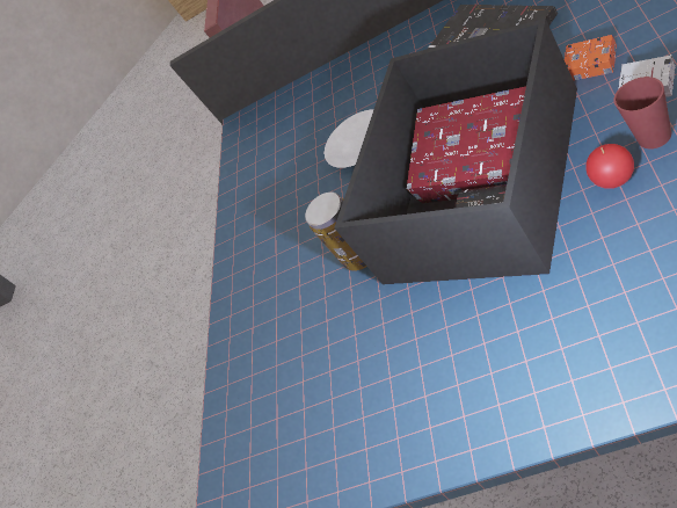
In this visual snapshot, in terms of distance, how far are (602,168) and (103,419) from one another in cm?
195.9

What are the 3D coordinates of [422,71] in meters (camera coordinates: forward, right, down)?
(1.472, 0.158, -0.344)

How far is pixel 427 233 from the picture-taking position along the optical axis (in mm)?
1220

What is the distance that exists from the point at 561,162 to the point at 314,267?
49.3cm

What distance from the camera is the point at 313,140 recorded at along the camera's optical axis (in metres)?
1.758

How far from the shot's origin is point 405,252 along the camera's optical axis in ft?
4.205

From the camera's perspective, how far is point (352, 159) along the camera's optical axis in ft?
5.359

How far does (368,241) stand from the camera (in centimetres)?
128.6

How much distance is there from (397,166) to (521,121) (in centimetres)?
30.2

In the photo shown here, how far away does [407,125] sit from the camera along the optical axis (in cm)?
149.1

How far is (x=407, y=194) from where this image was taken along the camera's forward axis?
1469 mm

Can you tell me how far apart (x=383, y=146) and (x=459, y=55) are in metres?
0.217

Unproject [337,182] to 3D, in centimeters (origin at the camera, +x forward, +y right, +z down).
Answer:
(162.5, -0.1, -14.8)

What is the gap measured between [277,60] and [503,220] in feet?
3.154

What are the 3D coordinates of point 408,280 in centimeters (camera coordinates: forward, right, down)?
(135.3, 12.0, 4.4)

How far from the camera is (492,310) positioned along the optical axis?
123.8 cm

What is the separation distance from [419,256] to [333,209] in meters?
0.175

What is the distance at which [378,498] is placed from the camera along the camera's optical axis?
1148 mm
